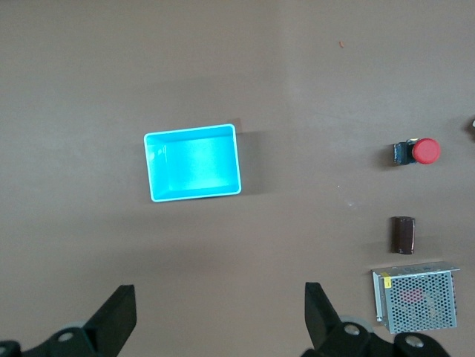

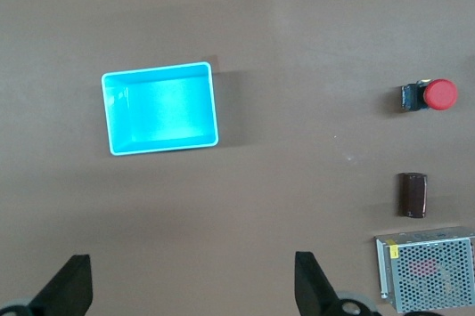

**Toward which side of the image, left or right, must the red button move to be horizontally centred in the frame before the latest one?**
Left

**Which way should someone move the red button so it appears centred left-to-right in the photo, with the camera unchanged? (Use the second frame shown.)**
Left

